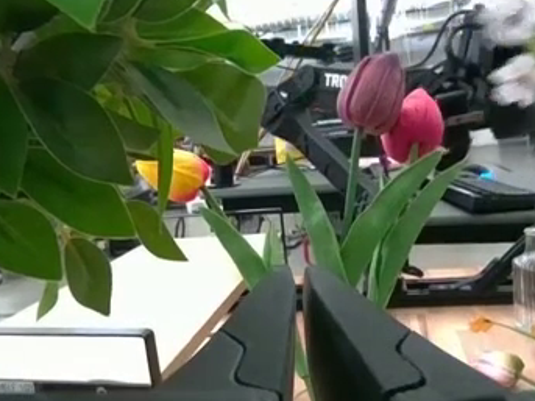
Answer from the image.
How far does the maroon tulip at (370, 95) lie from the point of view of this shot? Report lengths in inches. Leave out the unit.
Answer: 11.4
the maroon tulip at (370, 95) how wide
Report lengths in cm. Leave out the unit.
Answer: 3.4
